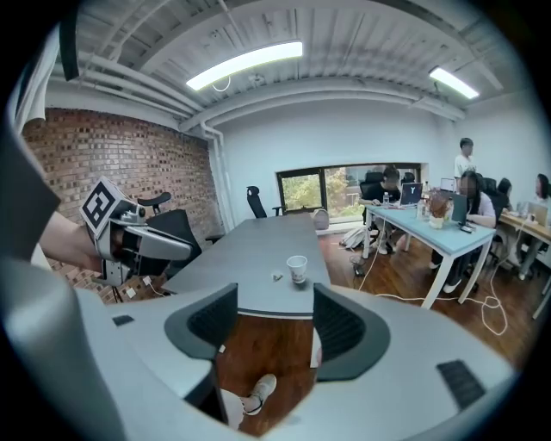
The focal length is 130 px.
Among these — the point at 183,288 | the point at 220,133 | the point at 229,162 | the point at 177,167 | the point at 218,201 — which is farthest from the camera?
the point at 218,201

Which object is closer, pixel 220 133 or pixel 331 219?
pixel 220 133

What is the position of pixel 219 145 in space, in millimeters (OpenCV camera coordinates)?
(-1101, -1408, 2201)

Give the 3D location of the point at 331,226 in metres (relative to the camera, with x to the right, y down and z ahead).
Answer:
(1.135, 0.148, 2.575)

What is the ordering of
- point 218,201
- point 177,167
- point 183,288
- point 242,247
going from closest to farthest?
1. point 183,288
2. point 242,247
3. point 177,167
4. point 218,201

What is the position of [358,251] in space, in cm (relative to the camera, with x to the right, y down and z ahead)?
(121.4, 48.7, 170.5)

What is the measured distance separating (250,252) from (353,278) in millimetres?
1233

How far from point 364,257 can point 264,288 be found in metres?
1.668

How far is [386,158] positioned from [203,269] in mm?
3301

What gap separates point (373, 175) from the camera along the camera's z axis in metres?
1.705

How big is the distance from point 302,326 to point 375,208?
4.548ft

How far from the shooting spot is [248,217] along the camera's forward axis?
8.603 ft

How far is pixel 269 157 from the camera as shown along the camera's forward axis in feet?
7.414

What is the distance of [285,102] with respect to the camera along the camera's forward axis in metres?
1.586

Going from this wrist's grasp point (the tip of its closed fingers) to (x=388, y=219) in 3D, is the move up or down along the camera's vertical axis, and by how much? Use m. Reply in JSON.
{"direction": "up", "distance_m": 0.051}

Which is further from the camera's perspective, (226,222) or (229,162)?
(226,222)

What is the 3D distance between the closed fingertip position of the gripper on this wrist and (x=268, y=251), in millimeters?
656

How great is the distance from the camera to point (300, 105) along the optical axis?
1915 mm

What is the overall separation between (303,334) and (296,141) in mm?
2652

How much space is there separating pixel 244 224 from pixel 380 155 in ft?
9.136

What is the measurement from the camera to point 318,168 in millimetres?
2354

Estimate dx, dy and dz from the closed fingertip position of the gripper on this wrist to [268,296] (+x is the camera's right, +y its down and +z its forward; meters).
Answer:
(-0.022, 0.224, 0.316)

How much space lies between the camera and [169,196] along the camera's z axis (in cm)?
106.1

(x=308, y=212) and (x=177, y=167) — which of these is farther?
(x=308, y=212)

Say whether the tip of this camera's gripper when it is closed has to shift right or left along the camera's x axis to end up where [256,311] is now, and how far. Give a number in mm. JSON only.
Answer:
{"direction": "left", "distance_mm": 59}

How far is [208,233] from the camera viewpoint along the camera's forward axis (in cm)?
227.0

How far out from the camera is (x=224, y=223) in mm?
2742
